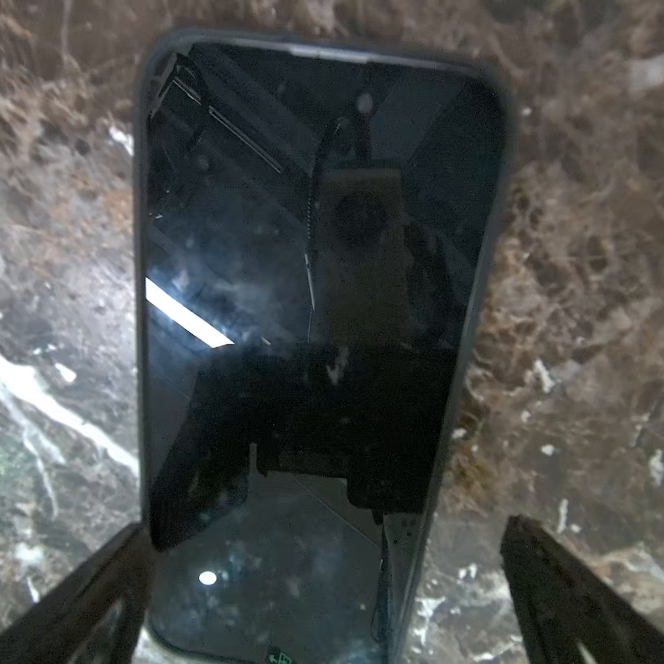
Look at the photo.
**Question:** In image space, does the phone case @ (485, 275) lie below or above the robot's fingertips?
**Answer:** Above.

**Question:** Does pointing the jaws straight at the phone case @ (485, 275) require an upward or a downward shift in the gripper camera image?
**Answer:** Up.

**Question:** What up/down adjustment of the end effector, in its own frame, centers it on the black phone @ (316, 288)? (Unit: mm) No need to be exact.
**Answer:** Up 56 mm.

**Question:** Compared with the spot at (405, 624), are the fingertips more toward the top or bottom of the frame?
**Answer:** Top.

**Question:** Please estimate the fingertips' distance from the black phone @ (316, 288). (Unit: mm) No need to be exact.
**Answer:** Around 60 mm.

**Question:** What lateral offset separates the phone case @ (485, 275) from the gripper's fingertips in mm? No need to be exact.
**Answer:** Right 38 mm.

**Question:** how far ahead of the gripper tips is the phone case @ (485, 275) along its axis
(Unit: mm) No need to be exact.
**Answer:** Around 21 mm.

